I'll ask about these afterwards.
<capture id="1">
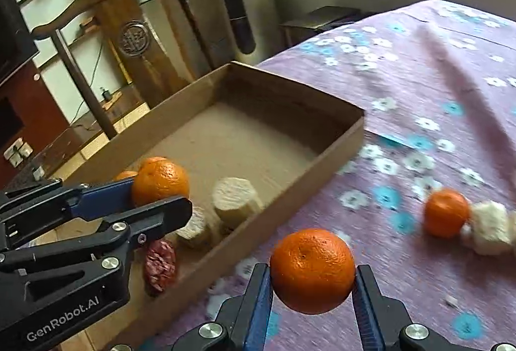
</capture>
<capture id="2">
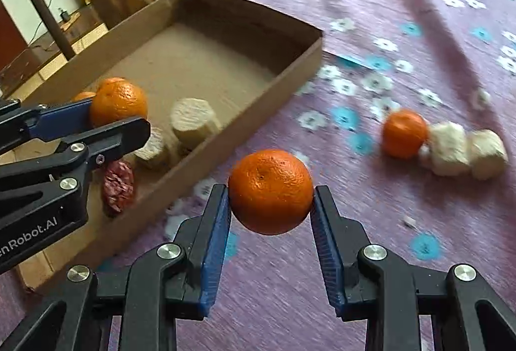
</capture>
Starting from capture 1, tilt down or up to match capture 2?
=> down
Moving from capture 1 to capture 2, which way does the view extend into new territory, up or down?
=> down
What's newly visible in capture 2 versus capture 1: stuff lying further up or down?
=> down
